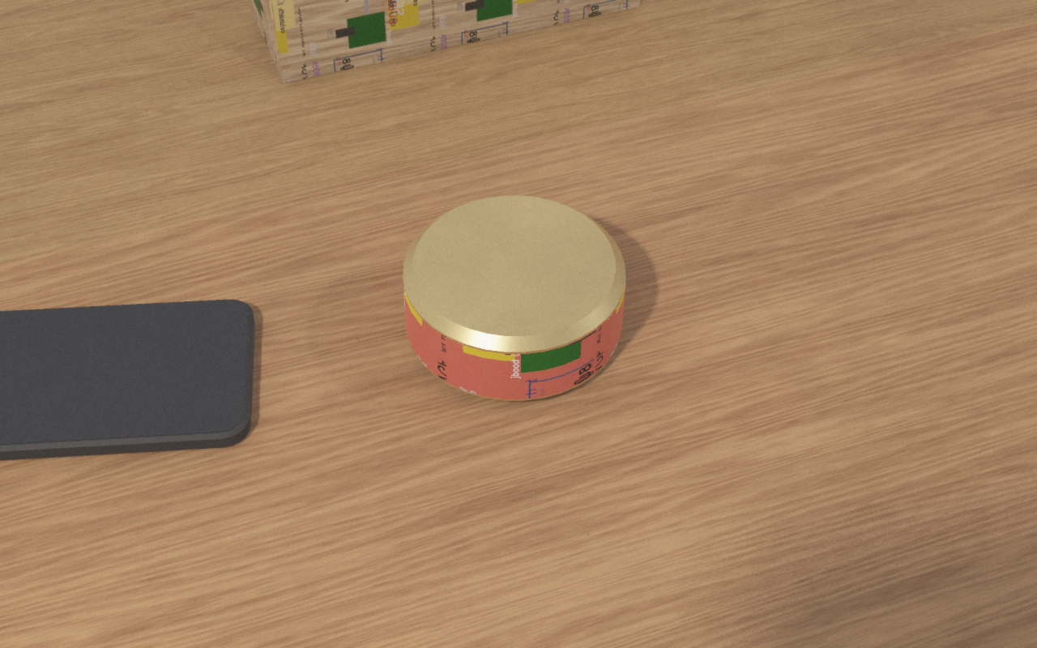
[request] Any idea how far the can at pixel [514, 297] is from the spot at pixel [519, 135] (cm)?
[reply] Just about 124.0 centimeters.
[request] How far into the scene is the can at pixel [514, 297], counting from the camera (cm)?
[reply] Approximately 58.6 centimeters.
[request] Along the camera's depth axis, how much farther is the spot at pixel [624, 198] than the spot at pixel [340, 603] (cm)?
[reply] The gap is 14.4 centimeters.
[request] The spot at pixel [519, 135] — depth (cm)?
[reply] Roughly 180.9 centimeters from the viewpoint.
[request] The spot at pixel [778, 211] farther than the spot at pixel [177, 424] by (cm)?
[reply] I'd say 9.6 centimeters.
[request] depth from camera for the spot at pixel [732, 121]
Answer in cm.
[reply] Its depth is about 71.5 centimeters.
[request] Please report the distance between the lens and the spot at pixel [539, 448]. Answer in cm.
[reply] Maybe 58.2 centimeters.
